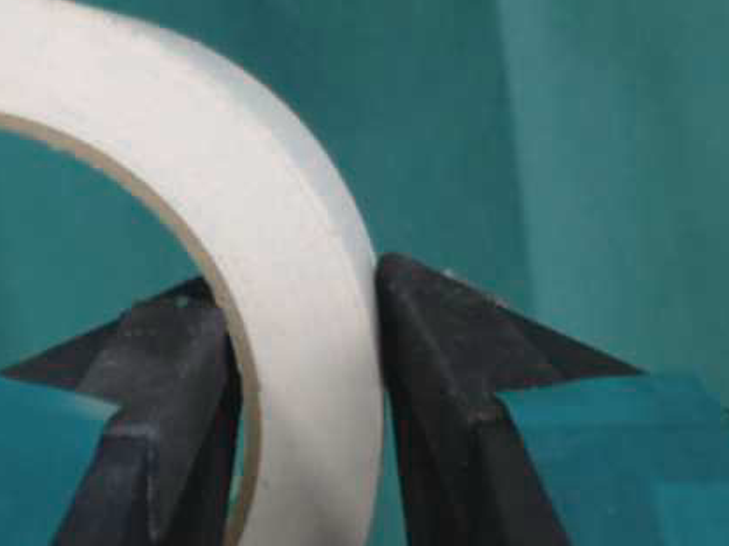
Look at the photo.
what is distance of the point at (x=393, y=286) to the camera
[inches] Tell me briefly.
From the viewpoint of this photo, the point at (x=393, y=286) is 5.3 inches away.
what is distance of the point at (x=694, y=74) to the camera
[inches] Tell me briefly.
From the viewpoint of this photo, the point at (x=694, y=74) is 13.1 inches away.
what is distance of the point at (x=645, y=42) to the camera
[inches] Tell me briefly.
From the viewpoint of this photo, the point at (x=645, y=42) is 13.0 inches away.
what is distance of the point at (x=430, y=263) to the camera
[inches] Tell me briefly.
From the viewpoint of this photo, the point at (x=430, y=263) is 13.1 inches away.
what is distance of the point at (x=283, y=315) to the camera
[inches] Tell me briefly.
From the viewpoint of this photo, the point at (x=283, y=315) is 5.2 inches away.
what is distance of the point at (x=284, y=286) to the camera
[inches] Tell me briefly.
From the viewpoint of this photo, the point at (x=284, y=286) is 5.1 inches away.
